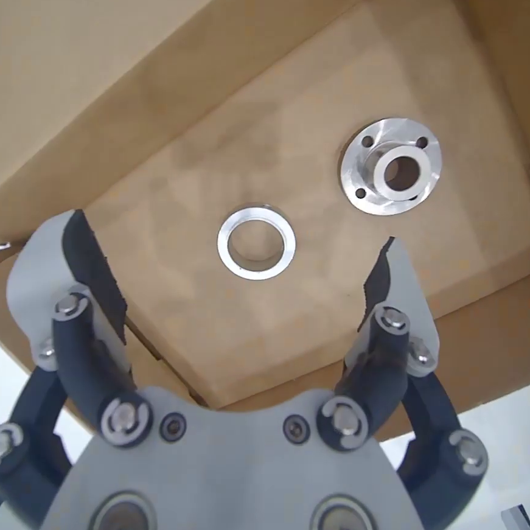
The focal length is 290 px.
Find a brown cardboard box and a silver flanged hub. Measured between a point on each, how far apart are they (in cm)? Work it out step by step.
Brown cardboard box: pixel (151, 70), depth ≈ 12.0 cm
Silver flanged hub: pixel (392, 163), depth ≈ 16.3 cm
Offset in the image plane ≈ 12.8 cm
Depth offset = 16.3 − 12.0 = 4.3 cm
Total distance = √(offset in the image plane² + depth offset²) = √(12.8² + 4.3²) = 13.5 cm
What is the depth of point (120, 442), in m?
0.053
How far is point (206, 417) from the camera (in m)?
0.060
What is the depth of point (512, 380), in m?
0.145
